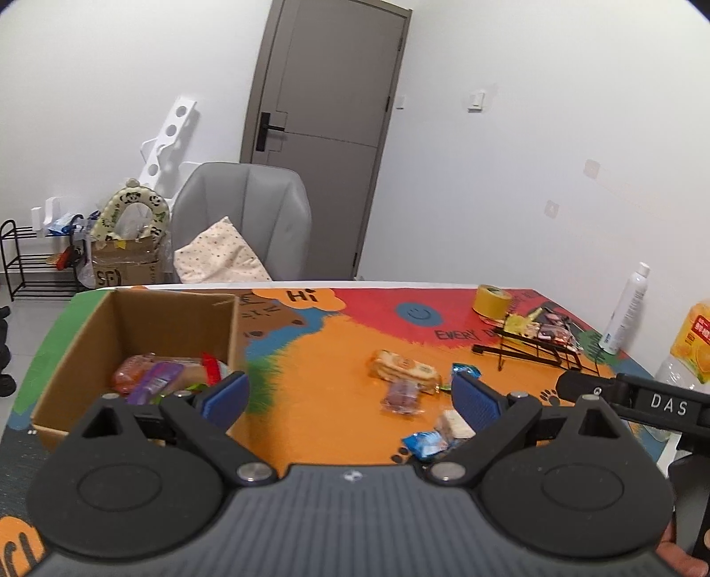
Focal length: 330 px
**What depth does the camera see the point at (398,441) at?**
around 33.1cm

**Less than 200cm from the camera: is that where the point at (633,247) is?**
yes

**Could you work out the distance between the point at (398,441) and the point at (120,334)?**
around 33.9cm

